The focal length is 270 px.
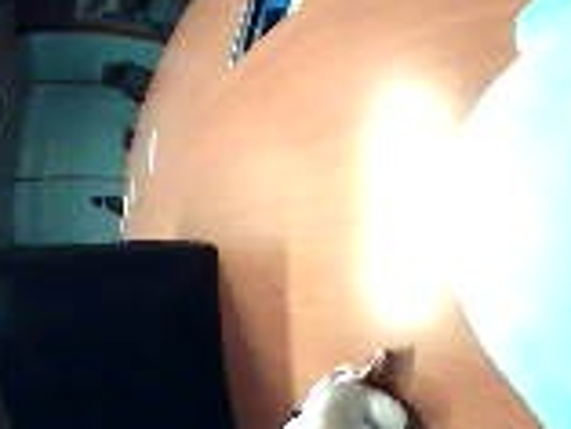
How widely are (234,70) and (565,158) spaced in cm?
41.3

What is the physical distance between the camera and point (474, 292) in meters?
0.05

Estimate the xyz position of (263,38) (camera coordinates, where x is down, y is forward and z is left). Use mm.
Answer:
(-212, 319, 40)

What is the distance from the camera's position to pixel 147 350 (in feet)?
0.93

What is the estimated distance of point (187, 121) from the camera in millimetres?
557

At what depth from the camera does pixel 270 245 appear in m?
0.24

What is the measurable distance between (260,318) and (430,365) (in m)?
0.17

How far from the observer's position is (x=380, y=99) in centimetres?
15.7

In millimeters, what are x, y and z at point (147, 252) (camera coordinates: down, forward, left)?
(35, 299, 153)

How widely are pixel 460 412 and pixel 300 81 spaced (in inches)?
10.36

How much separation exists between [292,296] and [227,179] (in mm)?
177

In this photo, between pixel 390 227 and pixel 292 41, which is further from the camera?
pixel 292 41

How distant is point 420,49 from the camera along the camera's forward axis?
136 millimetres

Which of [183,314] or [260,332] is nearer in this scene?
[260,332]

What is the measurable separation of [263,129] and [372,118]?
0.14 m

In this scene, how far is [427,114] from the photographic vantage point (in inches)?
5.05

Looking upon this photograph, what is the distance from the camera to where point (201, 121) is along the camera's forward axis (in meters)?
0.46

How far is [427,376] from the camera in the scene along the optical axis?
0.11m

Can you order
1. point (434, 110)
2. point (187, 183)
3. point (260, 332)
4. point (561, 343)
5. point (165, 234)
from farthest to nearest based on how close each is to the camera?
point (165, 234) → point (187, 183) → point (260, 332) → point (434, 110) → point (561, 343)

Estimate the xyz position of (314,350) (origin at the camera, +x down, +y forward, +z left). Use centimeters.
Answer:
(9.8, 18.4, -1.7)

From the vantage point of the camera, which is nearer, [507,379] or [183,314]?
[507,379]

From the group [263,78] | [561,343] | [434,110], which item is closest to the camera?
[561,343]

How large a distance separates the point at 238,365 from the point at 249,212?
17.4 cm
